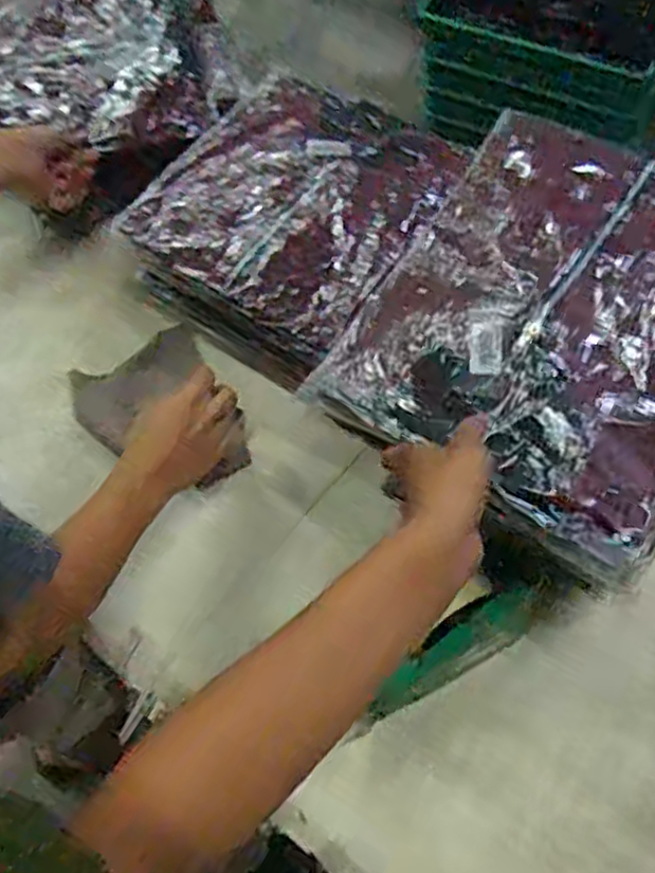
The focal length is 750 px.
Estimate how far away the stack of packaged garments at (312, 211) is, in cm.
90.9
